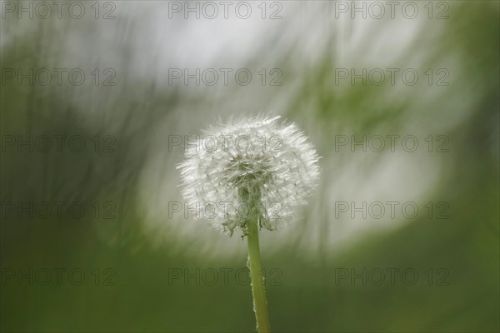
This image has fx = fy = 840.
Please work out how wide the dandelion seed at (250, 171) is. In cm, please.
4 centimetres

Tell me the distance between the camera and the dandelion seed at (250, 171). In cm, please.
26 centimetres

